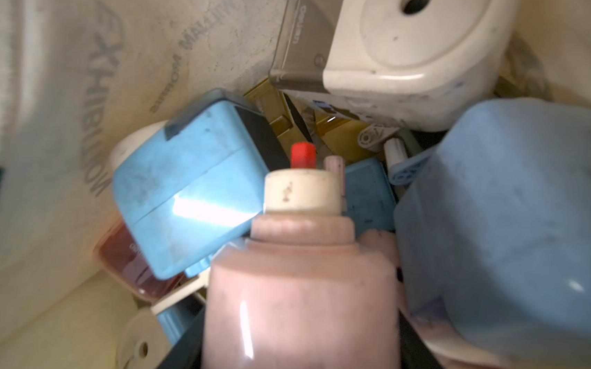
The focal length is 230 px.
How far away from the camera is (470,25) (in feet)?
0.220

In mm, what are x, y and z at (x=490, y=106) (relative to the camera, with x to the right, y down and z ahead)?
(61, -23, 74)

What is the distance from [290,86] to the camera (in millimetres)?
107

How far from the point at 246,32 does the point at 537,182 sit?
0.463ft

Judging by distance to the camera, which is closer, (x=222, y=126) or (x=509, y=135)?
(x=509, y=135)

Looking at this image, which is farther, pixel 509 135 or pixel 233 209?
pixel 233 209

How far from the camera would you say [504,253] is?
0.065 meters

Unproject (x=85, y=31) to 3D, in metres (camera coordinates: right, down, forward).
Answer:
(-0.072, -0.049, 0.077)

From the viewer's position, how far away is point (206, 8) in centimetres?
11.1

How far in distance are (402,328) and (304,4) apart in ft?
0.417

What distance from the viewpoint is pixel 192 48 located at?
12.0 cm

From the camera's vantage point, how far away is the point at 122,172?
11.0 cm

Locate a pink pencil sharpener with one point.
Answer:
(301, 302)

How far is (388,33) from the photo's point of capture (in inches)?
3.13

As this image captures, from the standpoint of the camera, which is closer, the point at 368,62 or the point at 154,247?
the point at 368,62

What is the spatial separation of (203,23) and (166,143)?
6.1cm

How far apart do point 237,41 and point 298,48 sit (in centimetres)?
5.0

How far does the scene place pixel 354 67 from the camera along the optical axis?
0.086m
